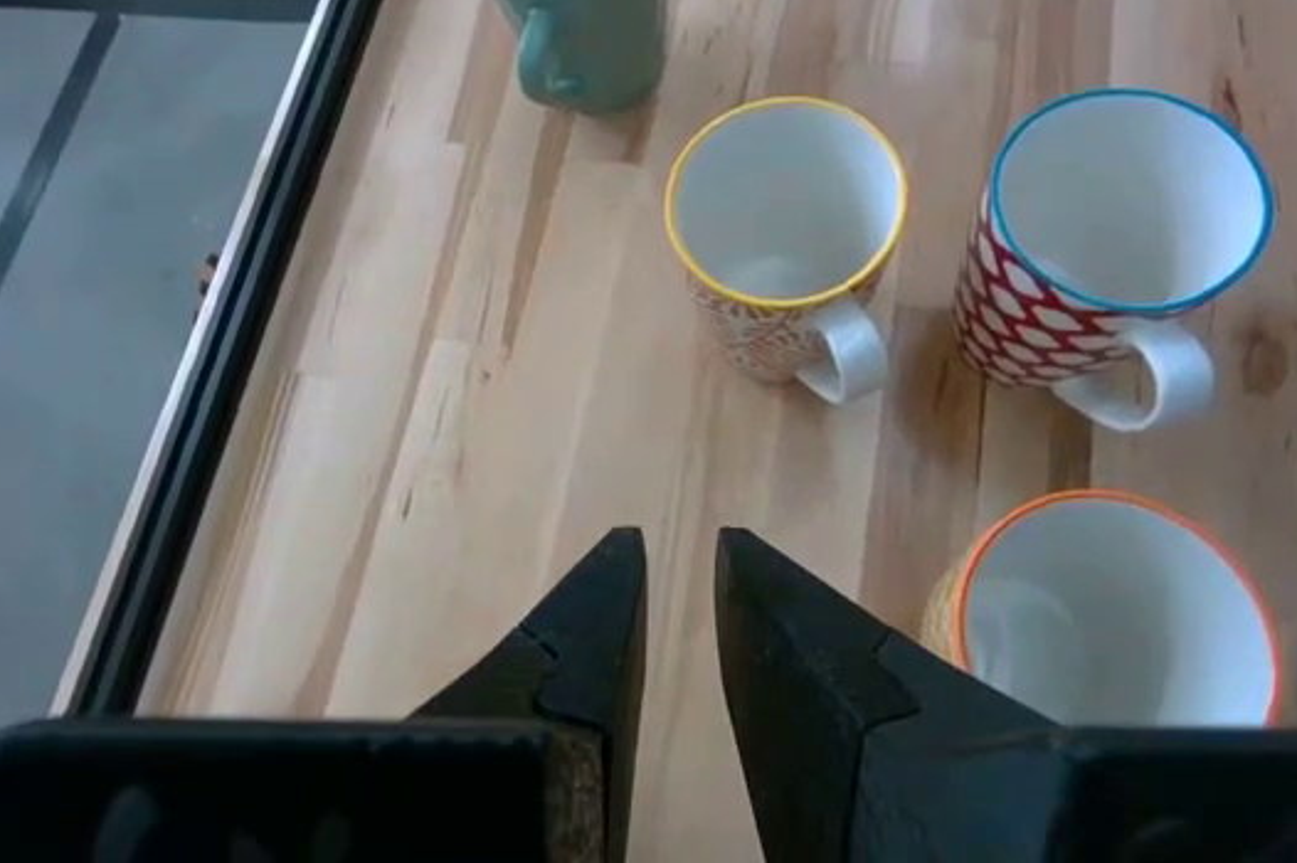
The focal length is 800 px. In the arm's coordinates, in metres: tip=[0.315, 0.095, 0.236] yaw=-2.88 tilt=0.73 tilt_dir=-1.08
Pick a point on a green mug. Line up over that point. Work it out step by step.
Green mug: at (588, 20)
Spot straight below the gripper: (759, 675)
Offset right in the image ≈ -0.056 m
Offset up in the image ≈ 0.280 m
Image right, in the arm's axes = (cos(yaw), sin(yaw)) = (cos(-2.88), sin(-2.88)) = (-0.966, -0.259)
Image up, in the arm's axes = (-sin(yaw), cos(yaw)) = (0.259, -0.966)
Move = offset right × image right + offset up × image up = -0.056 × (-0.966, -0.259) + 0.280 × (0.259, -0.966) = (0.127, -0.256) m
Goal = tip + move = (0.315, 0.095) + (0.127, -0.256) = (0.442, -0.161) m
Distance to move = √(0.127² + (-0.256)²) = 0.286 m
Lined up to begin with (within 0.02 m)? 0.286 ≥ 0.02, so no
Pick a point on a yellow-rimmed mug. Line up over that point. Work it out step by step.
Yellow-rimmed mug: at (790, 181)
Spot straight below the gripper: (759, 675)
Offset right in the image ≈ 0.027 m
Offset up in the image ≈ 0.187 m
Image right, in the arm's axes = (cos(yaw), sin(yaw)) = (cos(-2.88), sin(-2.88)) = (-0.966, -0.259)
Image up, in the arm's axes = (-sin(yaw), cos(yaw)) = (0.259, -0.966)
Move = offset right × image right + offset up × image up = 0.027 × (-0.966, -0.259) + 0.187 × (0.259, -0.966) = (0.022, -0.188) m
Goal = tip + move = (0.315, 0.095) + (0.022, -0.188) = (0.337, -0.093) m
Distance to move = √(0.022² + (-0.188)²) = 0.189 m
Lined up to begin with (within 0.02 m)? 0.189 ≥ 0.02, so no
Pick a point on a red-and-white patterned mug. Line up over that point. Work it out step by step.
Red-and-white patterned mug: at (1123, 225)
Spot straight below the gripper: (759, 675)
Offset right in the image ≈ 0.149 m
Offset up in the image ≈ 0.157 m
Image right, in the arm's axes = (cos(yaw), sin(yaw)) = (cos(-2.88), sin(-2.88)) = (-0.966, -0.259)
Image up, in the arm's axes = (-sin(yaw), cos(yaw)) = (0.259, -0.966)
Move = offset right × image right + offset up × image up = 0.149 × (-0.966, -0.259) + 0.157 × (0.259, -0.966) = (-0.103, -0.190) m
Goal = tip + move = (0.315, 0.095) + (-0.103, -0.190) = (0.212, -0.095) m
Distance to move = √((-0.103)² + (-0.190)²) = 0.216 m
Lined up to begin with (within 0.02 m)? 0.216 ≥ 0.02, so no
